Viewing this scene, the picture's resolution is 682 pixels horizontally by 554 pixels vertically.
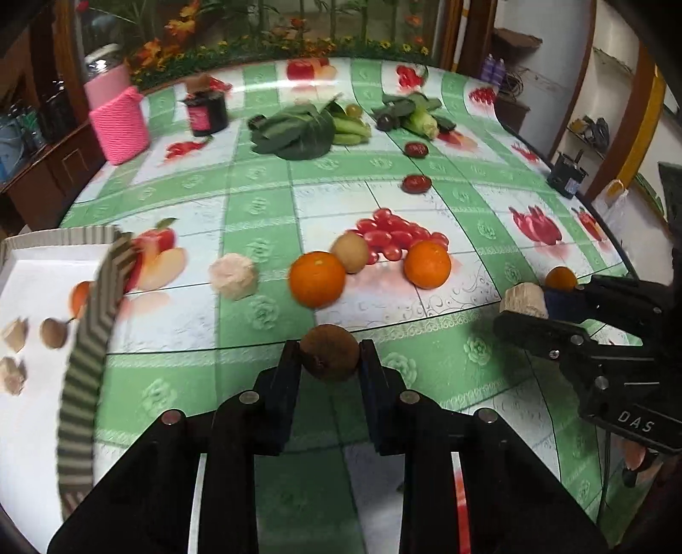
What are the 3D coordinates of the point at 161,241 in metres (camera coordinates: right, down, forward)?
(-0.134, -0.030, 0.178)

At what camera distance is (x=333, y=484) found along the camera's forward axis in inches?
3.77

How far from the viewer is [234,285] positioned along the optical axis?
143mm

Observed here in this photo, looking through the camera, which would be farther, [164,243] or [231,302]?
[164,243]

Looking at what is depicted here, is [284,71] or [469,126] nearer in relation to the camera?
[284,71]

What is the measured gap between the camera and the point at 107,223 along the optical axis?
0.192 meters

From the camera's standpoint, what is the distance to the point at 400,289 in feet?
0.535

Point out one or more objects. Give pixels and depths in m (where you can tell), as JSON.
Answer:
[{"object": "brown round fruit", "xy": [329, 356], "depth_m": 0.104}, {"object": "green-checked worktop", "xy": [426, 170]}, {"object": "striped-rim tray", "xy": [81, 362]}, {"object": "tan round fruit", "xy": [350, 253], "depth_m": 0.155}]

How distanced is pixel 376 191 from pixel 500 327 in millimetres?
155

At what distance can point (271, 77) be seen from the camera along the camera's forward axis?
0.355 meters

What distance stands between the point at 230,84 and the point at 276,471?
0.526 metres

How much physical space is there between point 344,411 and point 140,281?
16.3 centimetres

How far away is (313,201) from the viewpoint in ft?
0.682

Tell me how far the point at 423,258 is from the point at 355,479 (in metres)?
0.128

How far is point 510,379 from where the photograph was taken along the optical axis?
0.127 meters

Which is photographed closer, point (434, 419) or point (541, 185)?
point (434, 419)

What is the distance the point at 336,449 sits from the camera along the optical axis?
0.352 ft

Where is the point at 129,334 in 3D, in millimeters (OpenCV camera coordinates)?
(-130, 36, 133)
